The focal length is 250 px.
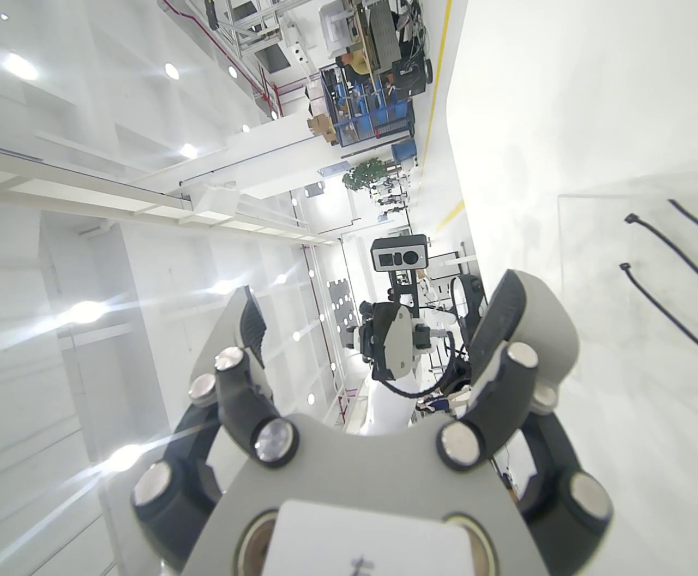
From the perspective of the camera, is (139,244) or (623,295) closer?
(623,295)

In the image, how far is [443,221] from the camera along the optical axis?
4.493m

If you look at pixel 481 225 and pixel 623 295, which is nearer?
pixel 623 295

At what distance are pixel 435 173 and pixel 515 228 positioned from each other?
4200 millimetres

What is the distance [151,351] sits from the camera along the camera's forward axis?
385.8 centimetres

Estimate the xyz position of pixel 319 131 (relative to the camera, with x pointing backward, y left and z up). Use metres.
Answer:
(-4.896, 1.019, 2.797)

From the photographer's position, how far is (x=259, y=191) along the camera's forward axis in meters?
5.744

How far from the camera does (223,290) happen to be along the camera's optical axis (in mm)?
5128

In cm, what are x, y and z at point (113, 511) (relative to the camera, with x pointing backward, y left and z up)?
(-319.3, 343.4, -324.2)

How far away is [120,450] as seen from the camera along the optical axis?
3413mm

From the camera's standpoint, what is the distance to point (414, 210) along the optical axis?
6629mm

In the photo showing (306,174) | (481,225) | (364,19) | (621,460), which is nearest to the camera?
(621,460)

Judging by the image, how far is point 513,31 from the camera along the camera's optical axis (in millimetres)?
234

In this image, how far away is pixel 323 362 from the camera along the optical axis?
22.383 feet

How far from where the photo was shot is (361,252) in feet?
23.187

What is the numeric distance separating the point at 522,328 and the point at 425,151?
16.775 ft

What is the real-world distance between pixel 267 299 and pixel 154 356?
7.642 feet

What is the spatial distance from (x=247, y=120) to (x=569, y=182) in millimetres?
7426

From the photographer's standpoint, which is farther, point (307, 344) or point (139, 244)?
point (307, 344)

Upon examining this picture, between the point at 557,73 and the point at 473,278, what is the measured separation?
2894 millimetres

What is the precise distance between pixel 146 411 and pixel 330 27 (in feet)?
20.510

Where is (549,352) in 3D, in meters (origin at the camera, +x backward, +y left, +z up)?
(-0.074, -0.055, -0.025)

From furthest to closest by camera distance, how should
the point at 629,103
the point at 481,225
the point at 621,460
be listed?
1. the point at 481,225
2. the point at 621,460
3. the point at 629,103
